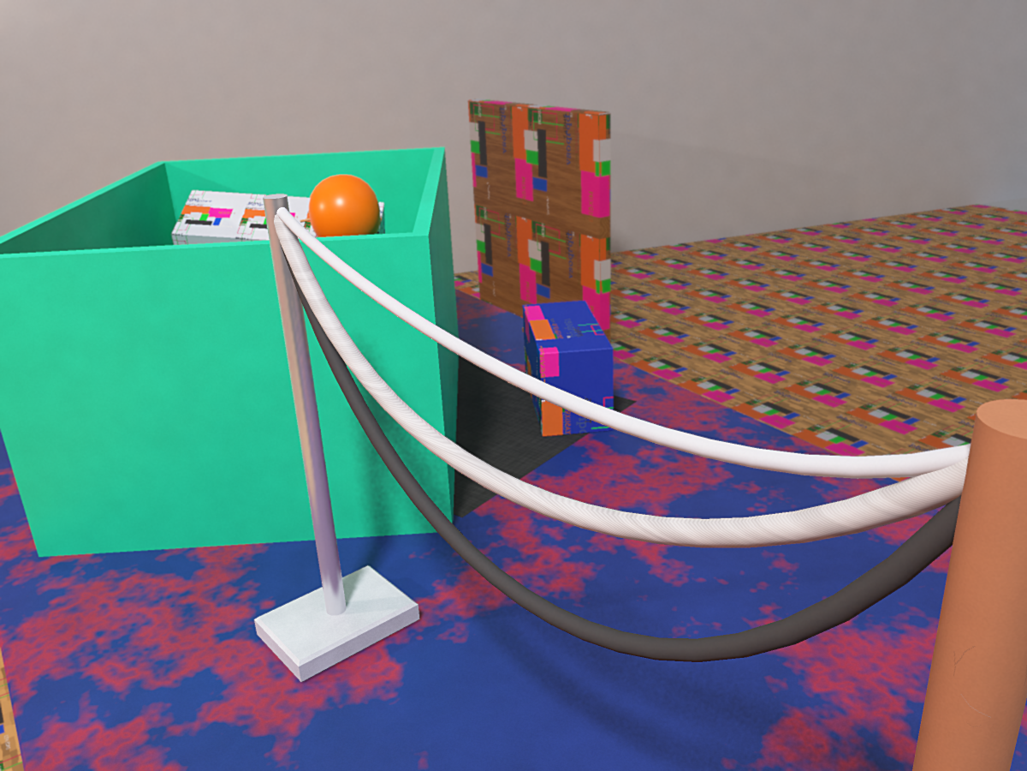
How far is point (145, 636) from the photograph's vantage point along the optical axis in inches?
21.67

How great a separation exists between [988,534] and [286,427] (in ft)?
1.606

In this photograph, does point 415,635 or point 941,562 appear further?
point 941,562

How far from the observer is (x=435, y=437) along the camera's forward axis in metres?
0.386

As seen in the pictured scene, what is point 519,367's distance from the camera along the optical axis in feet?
3.069

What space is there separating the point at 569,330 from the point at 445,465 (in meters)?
0.229

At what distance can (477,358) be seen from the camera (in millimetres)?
342

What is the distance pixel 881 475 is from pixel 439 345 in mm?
423

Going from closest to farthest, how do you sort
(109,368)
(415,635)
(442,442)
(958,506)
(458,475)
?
1. (958,506)
2. (442,442)
3. (415,635)
4. (109,368)
5. (458,475)

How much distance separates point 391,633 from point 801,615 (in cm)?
33.7

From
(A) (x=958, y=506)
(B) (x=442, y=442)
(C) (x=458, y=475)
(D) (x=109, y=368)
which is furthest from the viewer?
(C) (x=458, y=475)

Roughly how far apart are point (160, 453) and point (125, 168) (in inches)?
128.90

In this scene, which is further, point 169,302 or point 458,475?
point 458,475

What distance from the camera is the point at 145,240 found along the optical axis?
0.848 m

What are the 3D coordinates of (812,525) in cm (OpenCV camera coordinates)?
(8.1, 3.8, 23.8)

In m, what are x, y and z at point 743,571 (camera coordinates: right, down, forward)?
(0.153, 0.124, 0.585)

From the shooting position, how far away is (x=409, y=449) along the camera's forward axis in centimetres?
61.8

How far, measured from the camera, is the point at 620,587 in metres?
0.575

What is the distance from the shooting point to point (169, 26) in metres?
3.356

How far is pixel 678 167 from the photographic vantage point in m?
4.252

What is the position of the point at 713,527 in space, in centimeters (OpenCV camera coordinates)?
(6.1, 4.3, 26.9)

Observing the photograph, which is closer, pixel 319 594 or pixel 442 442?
pixel 442 442

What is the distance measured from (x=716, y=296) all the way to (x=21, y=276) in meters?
3.251
